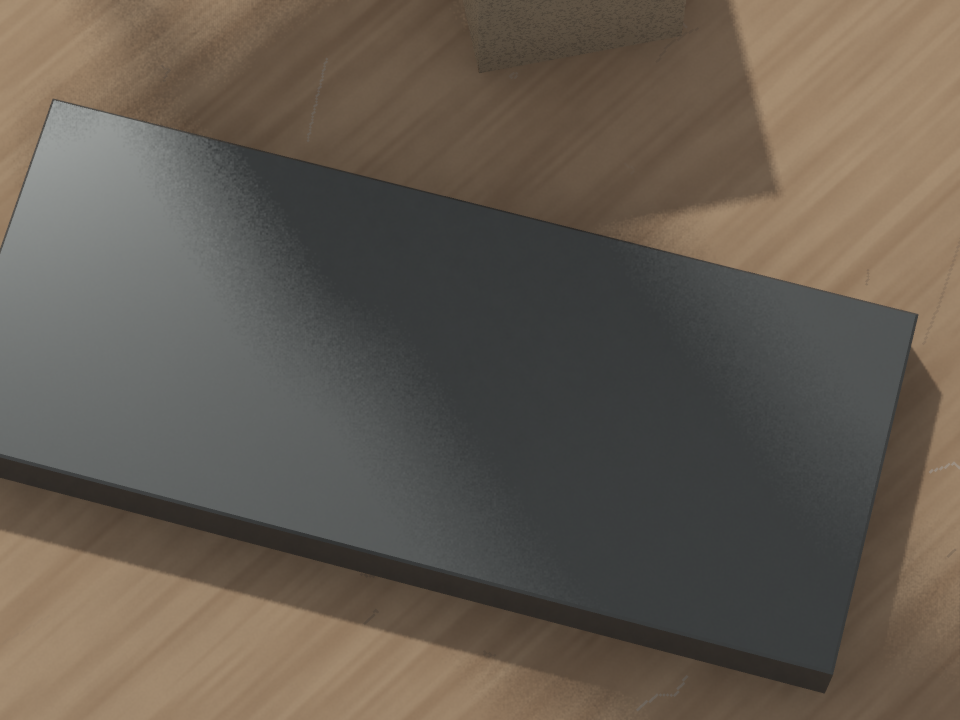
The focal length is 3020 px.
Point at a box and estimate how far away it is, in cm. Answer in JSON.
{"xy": [444, 393], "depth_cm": 83.1}
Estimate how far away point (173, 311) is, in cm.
83.9
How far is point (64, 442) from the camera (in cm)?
82.6
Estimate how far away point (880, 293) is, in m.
0.865
